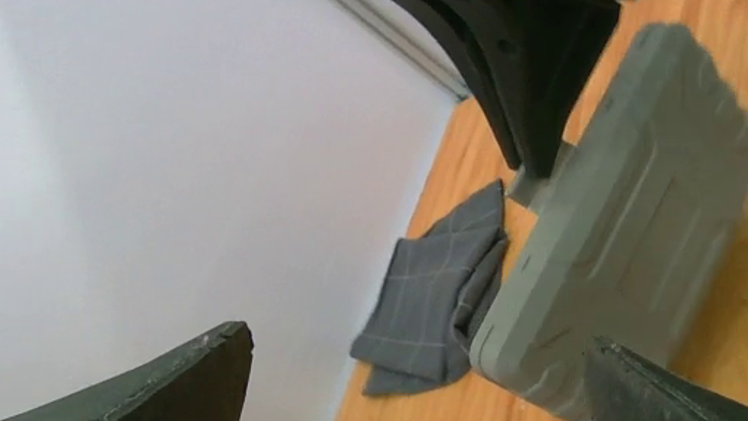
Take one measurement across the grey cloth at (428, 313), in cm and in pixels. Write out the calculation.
Real size ≈ 27.6 cm
Endpoints: (394, 394), (484, 188)
Size in pixels = √((484 - 394)² + (394 - 188)²) = 225 px
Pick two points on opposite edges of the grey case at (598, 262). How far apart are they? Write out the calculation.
Real size ≈ 18.6 cm
Endpoints: (532, 400), (702, 47)
Size in pixels = √((702 - 532)² + (400 - 47)²) = 392 px
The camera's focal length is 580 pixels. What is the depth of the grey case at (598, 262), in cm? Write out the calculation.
Depth = focal length × real size / size in pixels = 580 × 18.6 / 392 = 27.5 cm
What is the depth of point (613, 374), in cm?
12.4
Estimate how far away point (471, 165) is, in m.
0.819
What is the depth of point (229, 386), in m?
0.134
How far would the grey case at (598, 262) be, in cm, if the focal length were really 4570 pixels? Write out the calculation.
Depth = focal length × real size / size in pixels = 4570 × 18.6 / 392 = 216.8 cm
